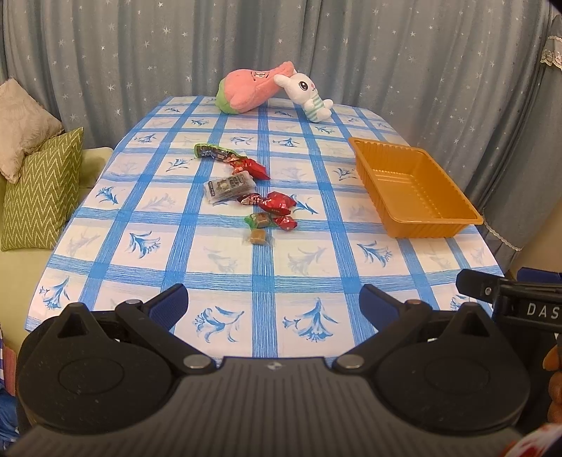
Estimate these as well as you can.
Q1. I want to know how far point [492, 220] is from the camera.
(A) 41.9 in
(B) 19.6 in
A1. (A) 41.9 in

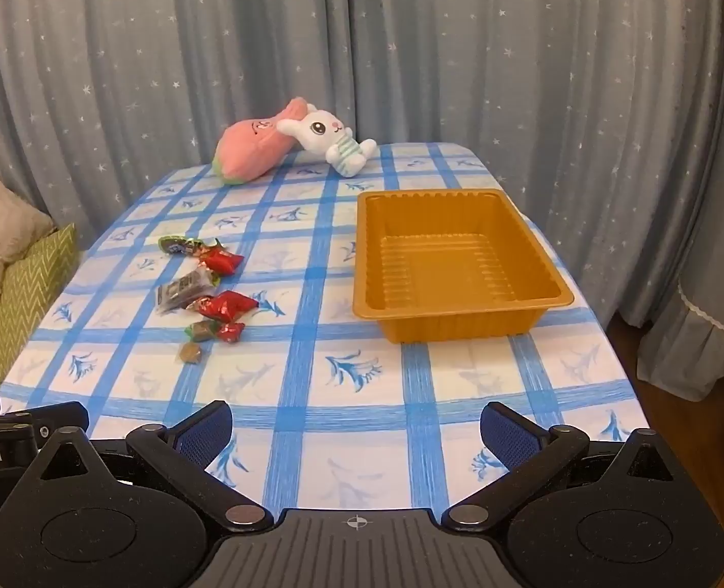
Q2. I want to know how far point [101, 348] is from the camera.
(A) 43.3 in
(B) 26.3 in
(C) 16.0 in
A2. (C) 16.0 in

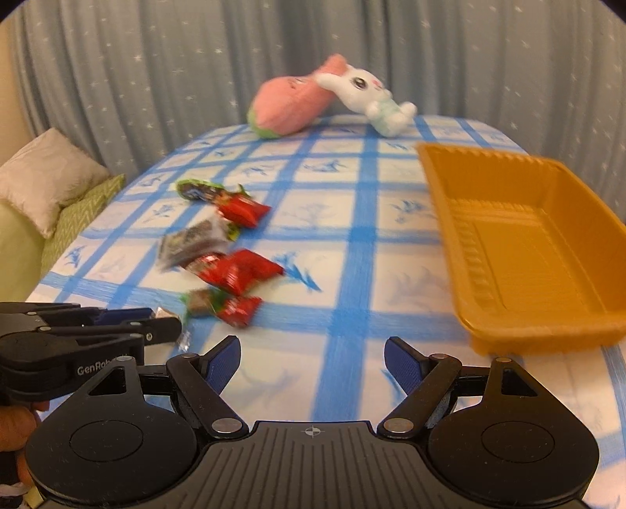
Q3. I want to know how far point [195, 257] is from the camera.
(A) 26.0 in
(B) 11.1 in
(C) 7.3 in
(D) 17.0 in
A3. (B) 11.1 in

